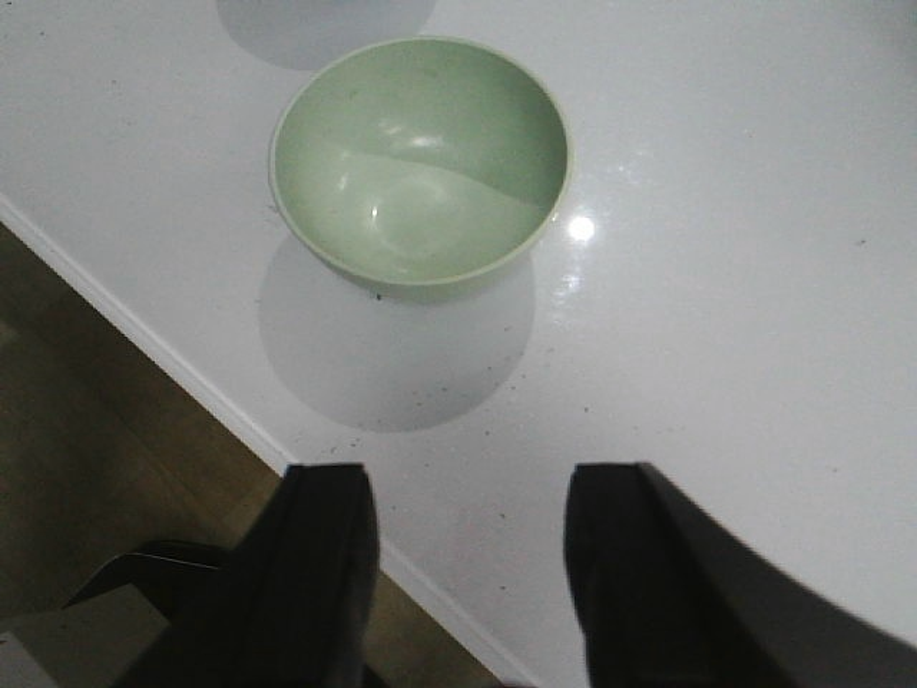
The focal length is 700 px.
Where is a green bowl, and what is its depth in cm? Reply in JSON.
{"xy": [419, 156], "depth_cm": 36.2}
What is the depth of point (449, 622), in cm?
29.4
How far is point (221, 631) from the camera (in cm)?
7.7
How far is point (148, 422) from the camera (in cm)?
112.4
